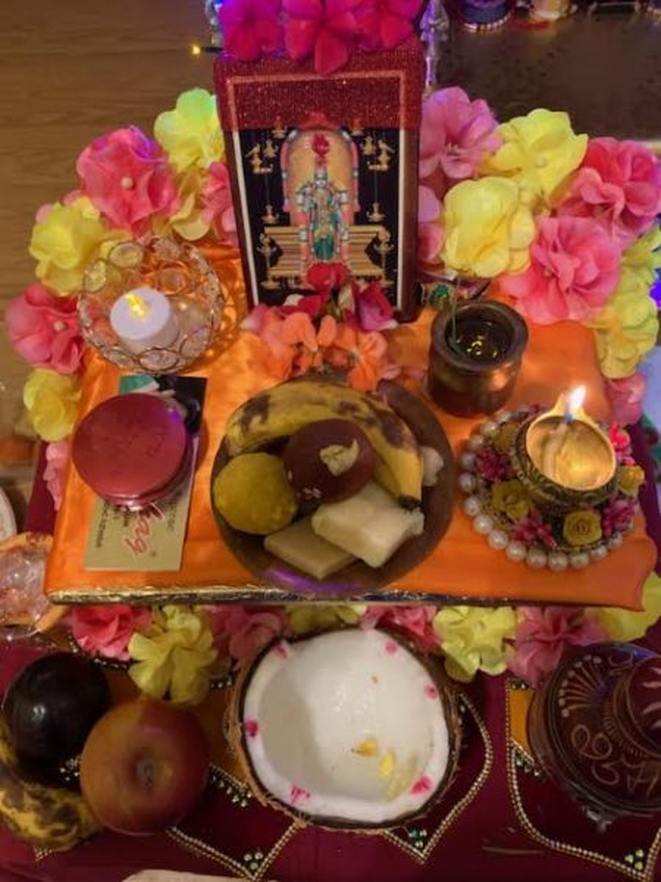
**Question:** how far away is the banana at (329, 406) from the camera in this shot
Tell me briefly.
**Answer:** 75 cm from the camera.

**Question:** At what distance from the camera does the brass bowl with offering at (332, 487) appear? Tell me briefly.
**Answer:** Close to 71 cm.

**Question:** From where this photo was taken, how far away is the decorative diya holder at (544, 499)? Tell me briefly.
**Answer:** It's about 74 cm away.

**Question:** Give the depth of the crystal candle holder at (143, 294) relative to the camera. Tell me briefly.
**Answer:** About 78 cm from the camera.

